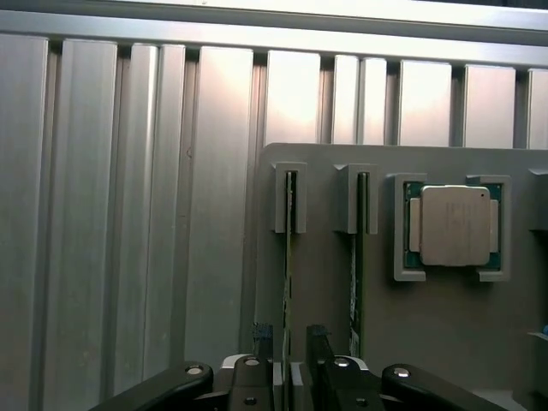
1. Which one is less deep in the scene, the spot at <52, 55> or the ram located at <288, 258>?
the ram located at <288, 258>
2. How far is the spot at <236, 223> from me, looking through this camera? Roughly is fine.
195 millimeters
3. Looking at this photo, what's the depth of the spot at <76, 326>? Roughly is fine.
192 millimeters
